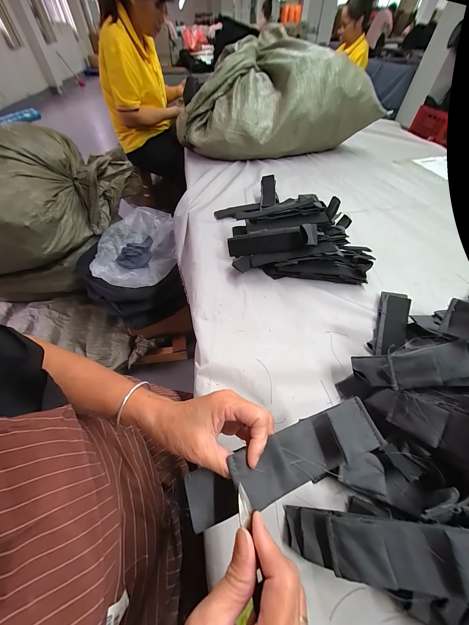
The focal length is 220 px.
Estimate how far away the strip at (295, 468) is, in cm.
20.4
